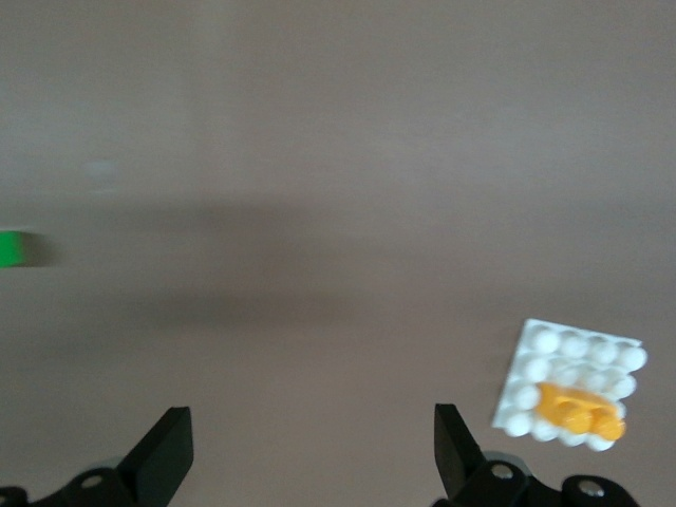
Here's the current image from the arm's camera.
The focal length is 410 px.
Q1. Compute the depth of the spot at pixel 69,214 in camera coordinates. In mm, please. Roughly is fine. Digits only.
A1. 383

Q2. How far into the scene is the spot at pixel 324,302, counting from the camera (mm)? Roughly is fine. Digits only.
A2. 411

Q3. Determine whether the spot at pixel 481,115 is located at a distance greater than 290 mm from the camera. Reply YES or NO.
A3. YES

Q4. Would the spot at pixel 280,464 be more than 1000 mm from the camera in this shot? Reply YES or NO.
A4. NO

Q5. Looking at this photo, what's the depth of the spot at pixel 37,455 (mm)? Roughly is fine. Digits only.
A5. 433

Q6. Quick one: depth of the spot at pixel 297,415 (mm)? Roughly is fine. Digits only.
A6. 436

